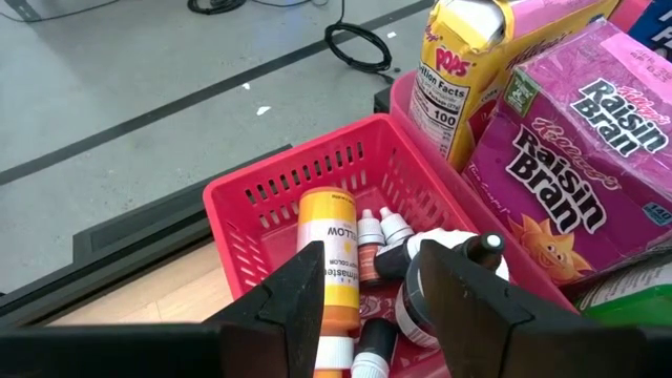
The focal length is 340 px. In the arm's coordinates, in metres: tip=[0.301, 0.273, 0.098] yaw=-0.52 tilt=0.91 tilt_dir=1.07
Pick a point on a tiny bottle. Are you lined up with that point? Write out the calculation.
Tiny bottle: at (376, 345)
Spot straight below the gripper: (363, 307)
Offset right in the image ≈ 0.005 m
Offset up in the image ≈ -0.019 m
Image right, in the arm's axes = (cos(yaw), sin(yaw)) = (cos(-0.52), sin(-0.52)) = (0.868, -0.497)
Image up, in the arm's axes = (-sin(yaw), cos(yaw)) = (0.497, 0.868)
Move = offset right * image right + offset up * image up = 0.005 * (0.868, -0.497) + (-0.019) * (0.497, 0.868) = (-0.005, -0.019) m
New position = tip + move = (0.301, 0.273) + (-0.005, -0.019) = (0.296, 0.254) m
Length of the move = sqrt((-0.005)^2 + (-0.019)^2) = 0.01965 m
Lined up (within 0.02 m)? 0.01965 < 0.02, so yes
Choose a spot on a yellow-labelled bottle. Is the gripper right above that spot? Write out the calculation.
Yellow-labelled bottle: at (328, 213)
Spot straight below the gripper: (363, 307)
Offset right in the image ≈ -0.018 m
Offset up in the image ≈ 0.046 m
Image right, in the arm's axes = (cos(yaw), sin(yaw)) = (cos(-0.52), sin(-0.52)) = (0.868, -0.497)
Image up, in the arm's axes = (-sin(yaw), cos(yaw)) = (0.497, 0.868)
Move = offset right * image right + offset up * image up = -0.018 * (0.868, -0.497) + 0.046 * (0.497, 0.868) = (0.007, 0.049) m
New position = tip + move = (0.301, 0.273) + (0.007, 0.049) = (0.308, 0.322) m
Length of the move = sqrt(0.007^2 + 0.049^2) = 0.049 m
Lined up (within 0.02 m)? 0.049 >= 0.02, so no
